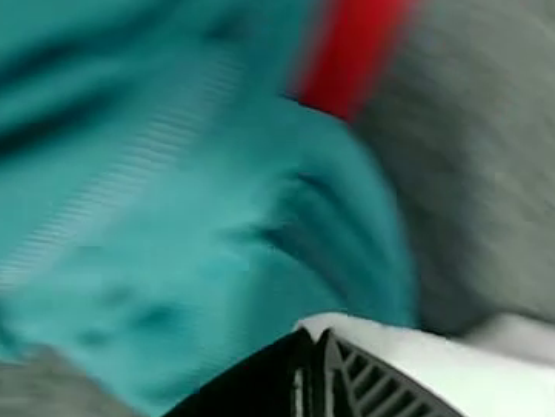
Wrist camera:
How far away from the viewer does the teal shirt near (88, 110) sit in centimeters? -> 14 cm
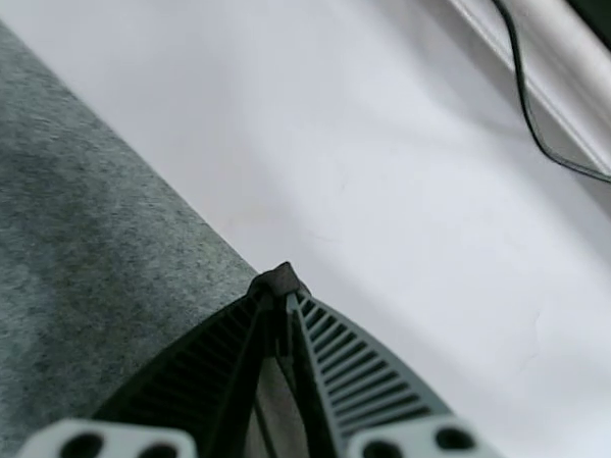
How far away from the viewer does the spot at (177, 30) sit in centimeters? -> 33 cm
